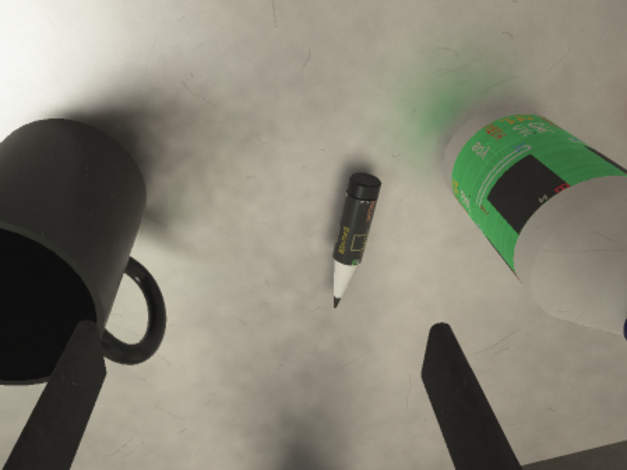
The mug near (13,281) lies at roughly 0.252 m from the camera.
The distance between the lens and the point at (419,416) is 0.411 m.
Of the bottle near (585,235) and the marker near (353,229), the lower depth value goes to the bottle.
